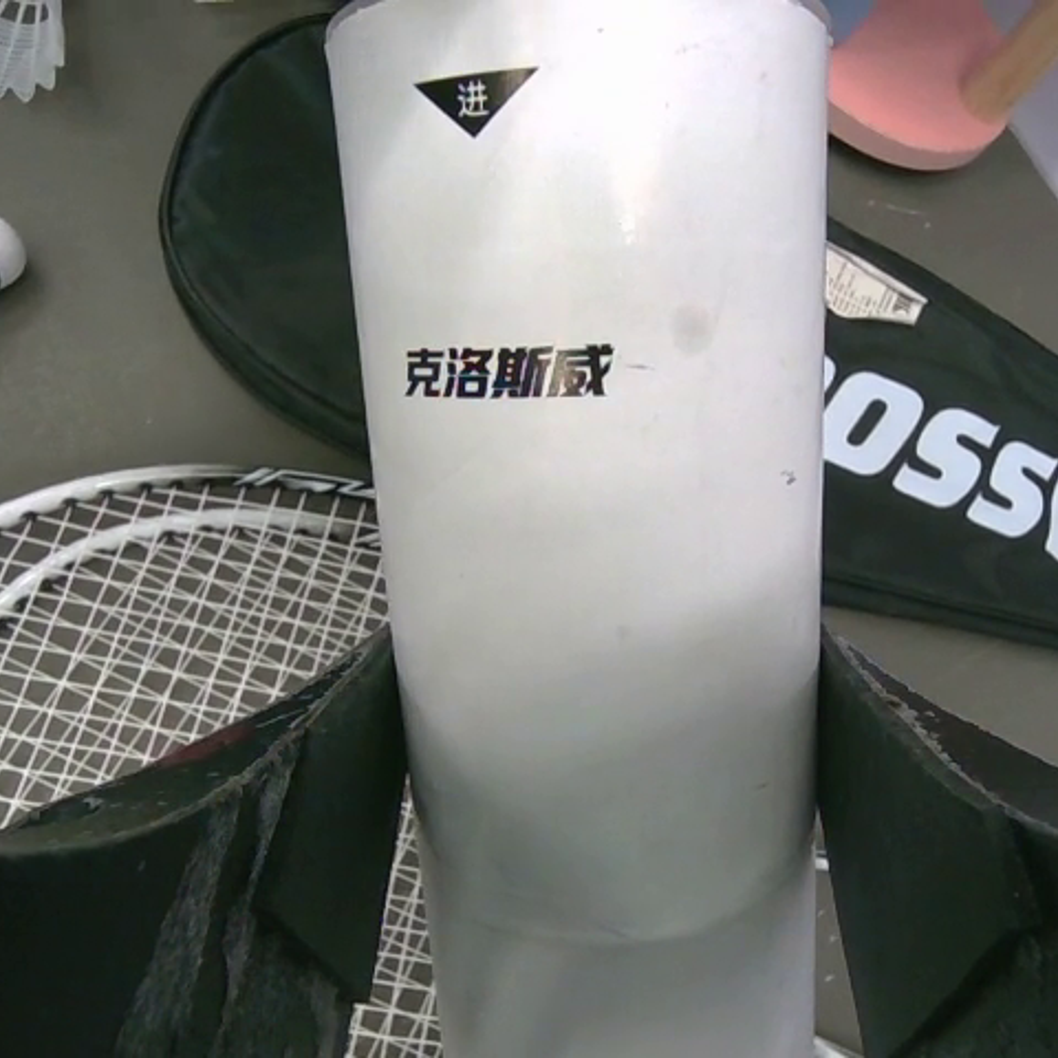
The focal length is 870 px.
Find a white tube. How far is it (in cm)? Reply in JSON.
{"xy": [587, 177], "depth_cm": 8.9}
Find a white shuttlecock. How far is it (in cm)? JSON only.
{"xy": [1, 45], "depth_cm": 32.4}
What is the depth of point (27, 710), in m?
0.259
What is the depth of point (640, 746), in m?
0.105
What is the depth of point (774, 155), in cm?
9.7
